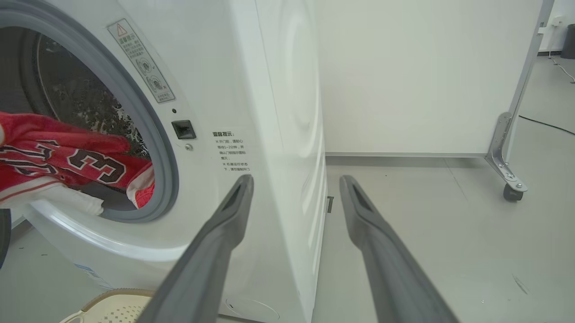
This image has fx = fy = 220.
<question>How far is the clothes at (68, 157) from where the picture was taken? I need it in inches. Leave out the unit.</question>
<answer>12.5</answer>
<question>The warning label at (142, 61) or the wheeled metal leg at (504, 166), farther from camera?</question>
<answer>wheeled metal leg</answer>
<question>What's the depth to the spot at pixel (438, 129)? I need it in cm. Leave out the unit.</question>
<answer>73.4</answer>
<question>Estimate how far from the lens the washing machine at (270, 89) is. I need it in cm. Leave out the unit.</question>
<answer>21.1</answer>
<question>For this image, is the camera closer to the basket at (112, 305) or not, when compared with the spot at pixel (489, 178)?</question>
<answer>yes</answer>
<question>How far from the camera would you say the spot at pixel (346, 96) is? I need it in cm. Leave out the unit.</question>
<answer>74.3</answer>
